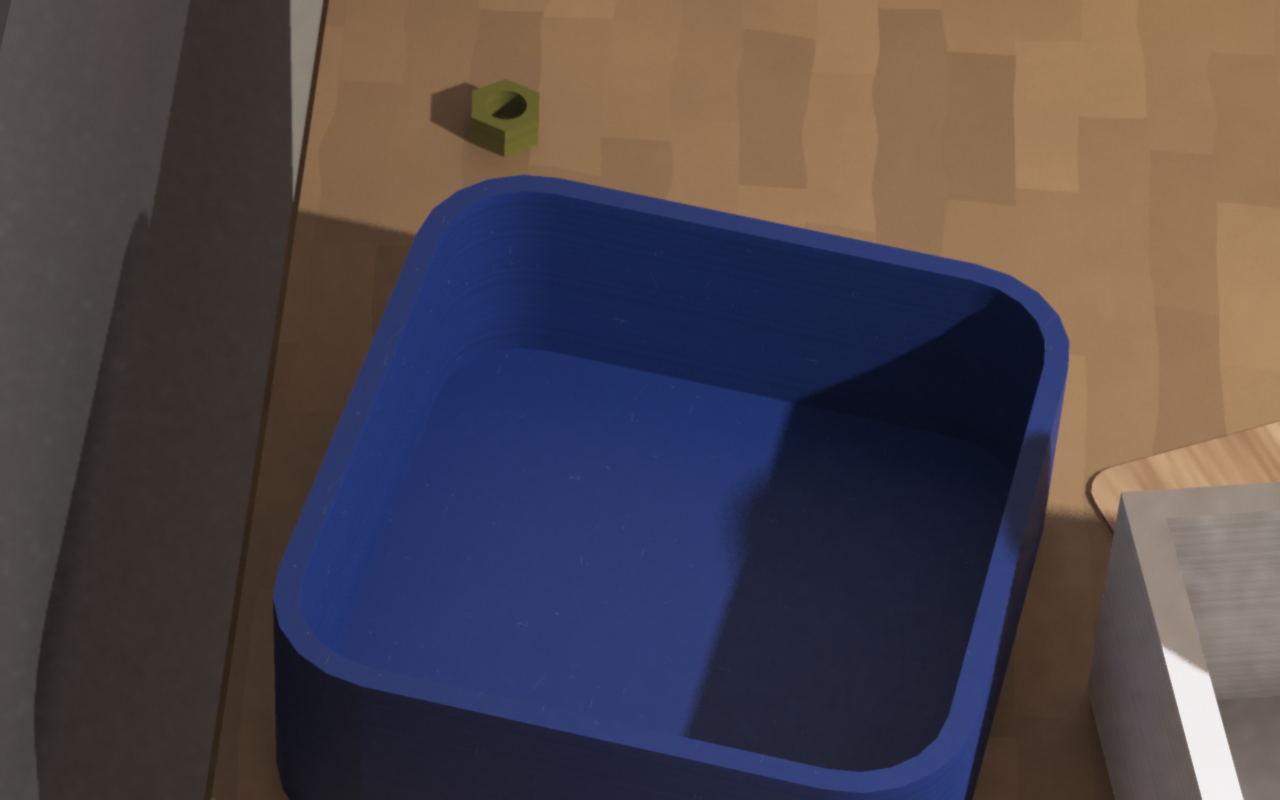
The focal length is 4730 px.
### does the nut at (x=506, y=105) sit closer to the lens than the point at (x=254, y=254) does
Return JSON.
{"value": true}

### Please tell me the depth of the bin at (x=667, y=513) as seen from the camera. In metres, please. Return JSON.
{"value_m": 1.26}

### Give me the depth of the point at (x=438, y=108). In metres, please. Return JSON.
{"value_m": 1.37}

### What is the distance between the camera and the point at (x=717, y=677)? In metres, please. Return JSON.
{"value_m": 1.22}

